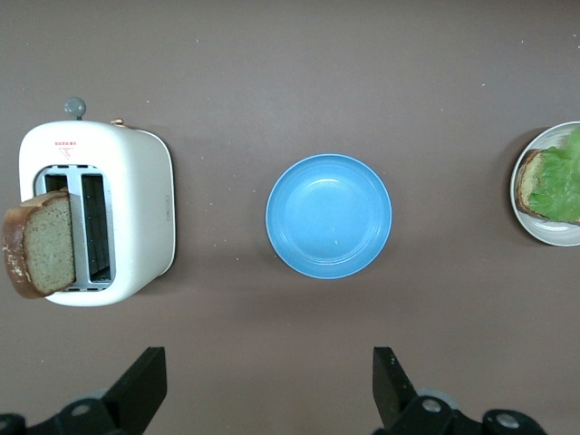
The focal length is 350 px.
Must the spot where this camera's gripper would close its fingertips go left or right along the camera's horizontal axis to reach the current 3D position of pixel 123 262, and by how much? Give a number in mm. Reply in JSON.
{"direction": "left", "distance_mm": 190}

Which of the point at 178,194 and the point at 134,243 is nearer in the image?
the point at 134,243

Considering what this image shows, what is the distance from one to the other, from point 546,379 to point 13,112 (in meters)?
1.003

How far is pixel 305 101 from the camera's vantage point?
550 mm

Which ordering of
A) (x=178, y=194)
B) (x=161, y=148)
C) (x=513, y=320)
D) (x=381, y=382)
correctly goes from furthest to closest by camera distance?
(x=513, y=320) → (x=178, y=194) → (x=161, y=148) → (x=381, y=382)

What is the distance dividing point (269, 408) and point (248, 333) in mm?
147

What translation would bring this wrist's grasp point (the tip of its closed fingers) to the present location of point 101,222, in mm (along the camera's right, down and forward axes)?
(-230, -61, 273)

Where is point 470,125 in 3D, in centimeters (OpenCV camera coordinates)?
(28.6, -15.4, 56.1)

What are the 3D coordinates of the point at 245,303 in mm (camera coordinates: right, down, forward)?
(-81, 138, 594)

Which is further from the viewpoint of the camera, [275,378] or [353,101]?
[275,378]

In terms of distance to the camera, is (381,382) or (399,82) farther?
(399,82)

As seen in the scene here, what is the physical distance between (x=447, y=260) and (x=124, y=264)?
49.3 cm

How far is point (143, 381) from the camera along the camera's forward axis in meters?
0.128

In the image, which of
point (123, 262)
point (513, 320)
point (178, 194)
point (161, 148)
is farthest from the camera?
point (513, 320)

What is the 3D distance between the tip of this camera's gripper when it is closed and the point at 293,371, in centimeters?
49.0

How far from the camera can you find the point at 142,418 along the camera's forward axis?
0.128 m

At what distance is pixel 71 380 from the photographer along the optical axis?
60.7 centimetres

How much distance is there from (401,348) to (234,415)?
0.319m

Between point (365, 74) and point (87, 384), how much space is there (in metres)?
0.702

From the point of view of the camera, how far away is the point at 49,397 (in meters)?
0.611

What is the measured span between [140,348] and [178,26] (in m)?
0.528

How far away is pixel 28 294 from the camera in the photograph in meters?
0.355

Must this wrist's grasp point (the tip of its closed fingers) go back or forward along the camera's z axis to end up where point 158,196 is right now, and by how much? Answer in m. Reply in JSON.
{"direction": "forward", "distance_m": 0.325}

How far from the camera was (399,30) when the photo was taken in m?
0.538

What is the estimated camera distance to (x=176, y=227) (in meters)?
0.574

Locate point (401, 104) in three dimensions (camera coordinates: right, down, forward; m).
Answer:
(0.172, -0.185, 0.554)

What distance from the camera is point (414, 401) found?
0.107 m
